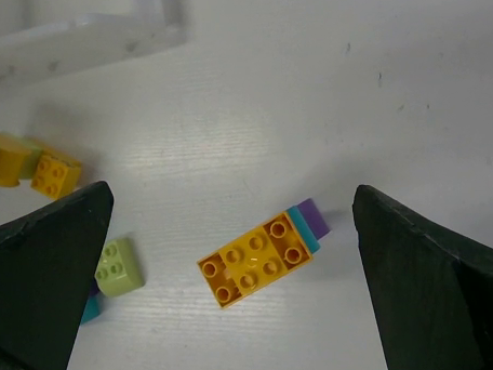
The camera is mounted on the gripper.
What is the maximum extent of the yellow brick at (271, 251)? Estimated 6.1 cm.
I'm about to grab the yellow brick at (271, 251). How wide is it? That'd be about 3.0 cm.
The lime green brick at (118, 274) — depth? 36.9 cm, roughly.
